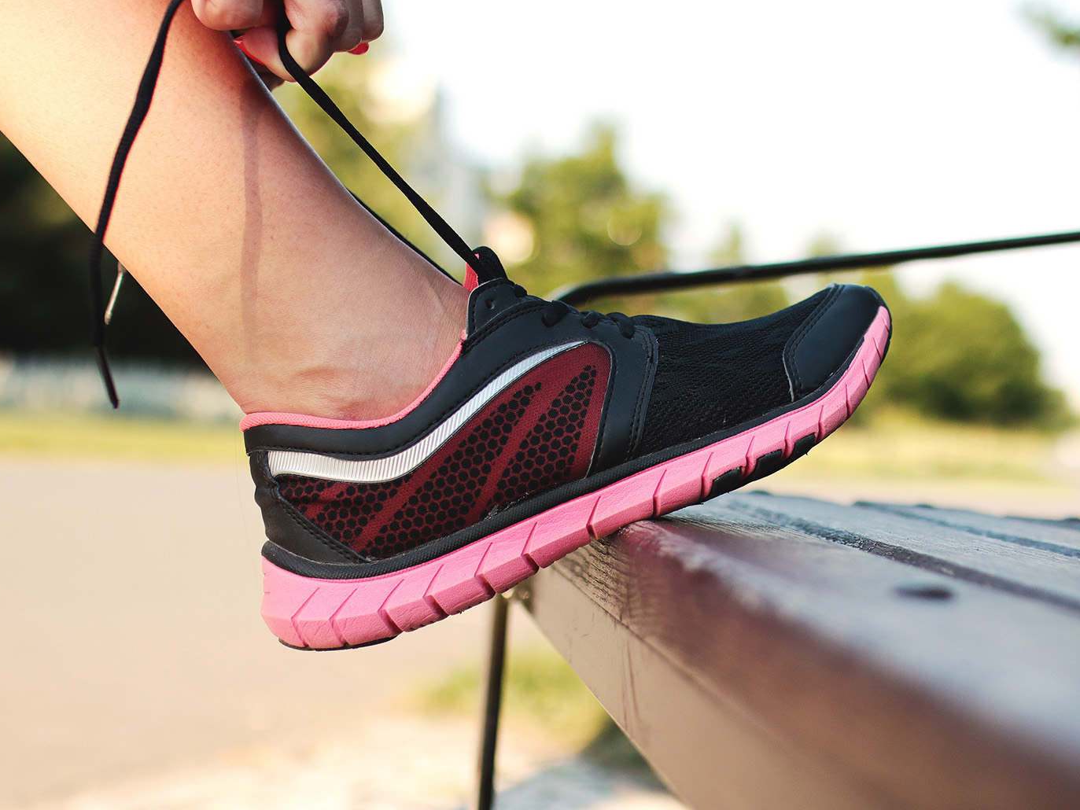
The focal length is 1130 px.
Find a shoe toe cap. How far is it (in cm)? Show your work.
Position in the image: (830, 336)
Edge pixels: (792, 387), (868, 289)
Span in pixels = √((868 - 792)² + (387 - 289)²) = 124 px
Real span ≈ 5.4 cm
Distance from the camera = focal length × real span / span in pixels = 1130 × 5.4 / 124 = 49.2 cm
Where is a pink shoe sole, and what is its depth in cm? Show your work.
Position in the image: (543, 531)
Edge pixels: (276, 635), (879, 367)
Span in pixels = √((879 - 276)² + (635 - 367)²) = 660 px
Real span ≈ 25.3 cm
Distance from the camera = focal length × real span / span in pixels = 1130 × 25.3 / 660 = 43.3 cm
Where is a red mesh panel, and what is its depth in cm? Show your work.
Position in the image: (472, 462)
Edge pixels: (330, 535), (605, 387)
Span in pixels = √((605 - 330)² + (535 - 387)²) = 312 px
Real span ≈ 12.3 cm
Distance from the camera = focal length × real span / span in pixels = 1130 × 12.3 / 312 = 44.5 cm
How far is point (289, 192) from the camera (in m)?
0.44
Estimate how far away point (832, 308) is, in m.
0.50
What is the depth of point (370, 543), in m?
0.44
